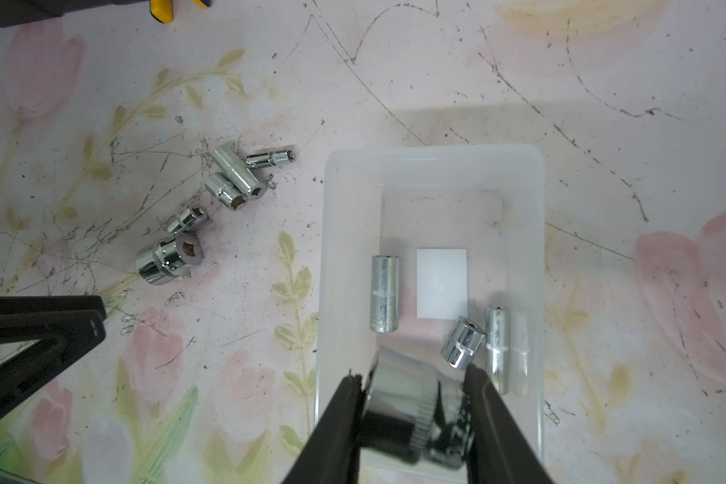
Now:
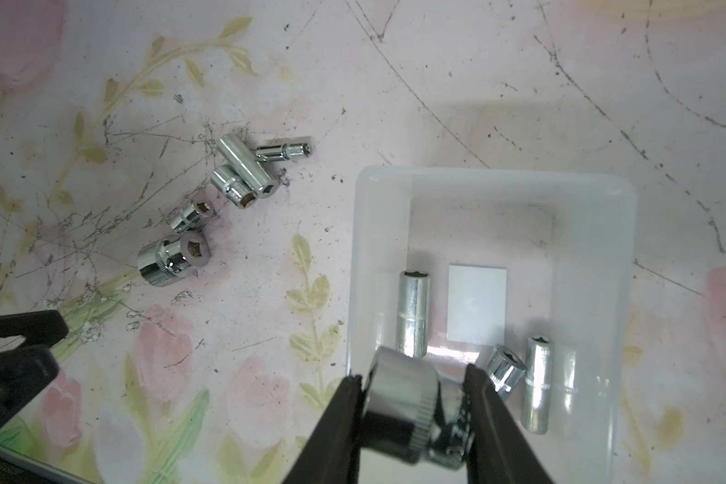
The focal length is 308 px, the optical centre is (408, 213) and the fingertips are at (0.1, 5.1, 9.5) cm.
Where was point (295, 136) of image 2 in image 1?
[281, 145]
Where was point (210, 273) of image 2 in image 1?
[202, 273]
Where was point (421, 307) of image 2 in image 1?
[391, 284]
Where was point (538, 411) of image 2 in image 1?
[498, 373]
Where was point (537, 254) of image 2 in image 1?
[492, 234]
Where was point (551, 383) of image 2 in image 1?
[508, 346]
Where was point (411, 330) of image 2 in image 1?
[383, 305]
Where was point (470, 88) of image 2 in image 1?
[428, 97]
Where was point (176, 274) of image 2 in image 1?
[171, 272]
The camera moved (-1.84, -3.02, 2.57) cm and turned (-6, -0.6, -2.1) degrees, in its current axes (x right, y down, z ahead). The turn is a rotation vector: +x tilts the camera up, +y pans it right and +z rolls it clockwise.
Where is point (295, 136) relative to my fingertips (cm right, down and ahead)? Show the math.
In image 1: (281, 145)
Lens distortion: small
Corrected for the turn = (281, 145) rotated by (6, 0.6, 2.1) degrees = (284, 106)
Parallax in y = 106 − 136 = -30 px
Pixels from centre = 106 − 213 = -107 px
Depth = (focal length × move down − pixels from centre × move ahead) ÷ parallax = (308 × (-3.02) − (-107) × 2.57) ÷ (-30) = (-930.16 − (-274.99)) ÷ (-30) = -655.17 ÷ (-30) = 21.8 cm
Right of the camera ≈ -8.1 cm
Down from the camera ≈ -5.1 cm
From the fingertips = (right, down, depth) − fingertips = (-8.1, -5.1, 21.8) − (0.1, 5.1, 9.5) = (-8.2, -10.2, 12.3) cm
Between the fingers? no
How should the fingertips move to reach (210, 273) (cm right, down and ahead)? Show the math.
In image 1: (202, 273)
Lens distortion: small
Corrected for the turn = (202, 273) rotated by (6, 0.6, 2.1) degrees = (208, 232)
Parallax in y = 232 − 273 = -41 px
Pixels from centre = 232 − 213 = 19 px
Depth = (focal length × move down − pixels from centre × move ahead) ÷ parallax = (308 × (-3.02) − 19 × 2.57) ÷ (-41) = (-930.16 − 48.83) ÷ (-41) = -978.99 ÷ (-41) = 23.9 cm
Right of the camera ≈ -15.5 cm
Down from the camera ≈ 4.4 cm
From the fingertips = (right, down, depth) − fingertips = (-15.5, 4.4, 23.9) − (0.1, 5.1, 9.5) = (-15.6, -0.7, 14.4) cm
Between the fingers? no
